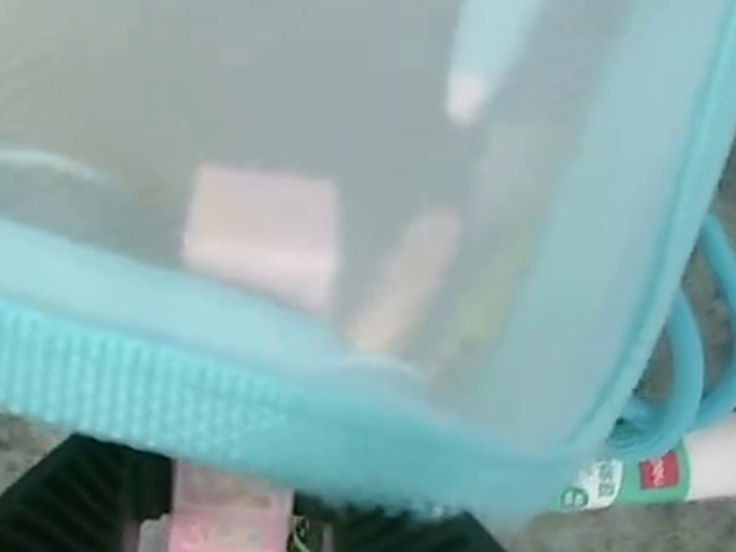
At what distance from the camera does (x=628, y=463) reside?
0.21m

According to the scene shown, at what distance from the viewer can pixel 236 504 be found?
0.12 m

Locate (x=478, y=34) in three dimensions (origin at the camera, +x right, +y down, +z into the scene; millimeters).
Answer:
(20, -45, 160)

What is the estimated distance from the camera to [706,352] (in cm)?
21.4

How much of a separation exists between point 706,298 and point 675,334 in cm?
1.2

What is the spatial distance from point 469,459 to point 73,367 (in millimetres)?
49

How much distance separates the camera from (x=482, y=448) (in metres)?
0.11

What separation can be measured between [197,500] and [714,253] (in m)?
0.14

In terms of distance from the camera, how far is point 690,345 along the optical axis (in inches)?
8.09

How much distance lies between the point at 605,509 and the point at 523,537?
0.02 m

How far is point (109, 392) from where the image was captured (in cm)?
8.7

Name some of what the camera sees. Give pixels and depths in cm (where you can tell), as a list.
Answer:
- pouch [244, 53]
- pale pink block [259, 229]
- white-capped marker [684, 468]: 20.9 cm
- pink eraser [227, 536]: 12.4 cm

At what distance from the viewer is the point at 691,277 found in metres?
0.21

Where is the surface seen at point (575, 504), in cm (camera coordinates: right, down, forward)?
(5.0, 5.6, 21.1)

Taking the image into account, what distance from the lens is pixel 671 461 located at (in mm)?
209
